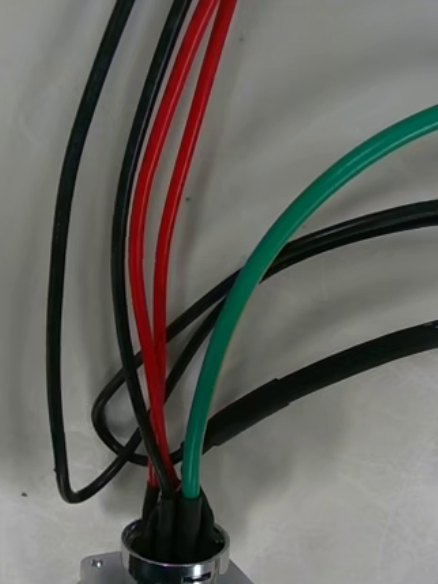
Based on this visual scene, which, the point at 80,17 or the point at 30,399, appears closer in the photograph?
the point at 80,17

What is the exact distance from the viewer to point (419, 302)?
97 mm

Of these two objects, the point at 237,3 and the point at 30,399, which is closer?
the point at 237,3

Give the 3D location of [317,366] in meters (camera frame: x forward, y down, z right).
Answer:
(0.099, 0.014, 0.018)

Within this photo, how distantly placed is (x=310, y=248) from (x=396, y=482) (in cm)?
6.1

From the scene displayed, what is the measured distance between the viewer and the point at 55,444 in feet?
0.335

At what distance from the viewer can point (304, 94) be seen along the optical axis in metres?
0.084

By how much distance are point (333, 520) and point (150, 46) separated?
103 millimetres

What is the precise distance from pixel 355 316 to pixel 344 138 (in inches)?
1.21

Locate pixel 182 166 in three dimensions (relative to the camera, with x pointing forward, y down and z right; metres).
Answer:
(0.084, -0.019, -0.006)

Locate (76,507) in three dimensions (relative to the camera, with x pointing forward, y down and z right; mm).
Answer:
(113, 47, -31)

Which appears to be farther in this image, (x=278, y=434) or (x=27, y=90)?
(x=278, y=434)

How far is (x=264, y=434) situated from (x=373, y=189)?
5.3cm

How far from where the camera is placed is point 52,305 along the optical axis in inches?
3.61

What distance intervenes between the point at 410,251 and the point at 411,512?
65mm

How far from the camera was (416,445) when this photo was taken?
11.2 cm

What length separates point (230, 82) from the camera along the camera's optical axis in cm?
8.2

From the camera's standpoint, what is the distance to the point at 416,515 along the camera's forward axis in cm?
11.9

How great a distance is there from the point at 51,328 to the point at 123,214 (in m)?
0.025

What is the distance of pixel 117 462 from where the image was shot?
10.6cm

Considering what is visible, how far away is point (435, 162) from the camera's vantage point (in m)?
0.087
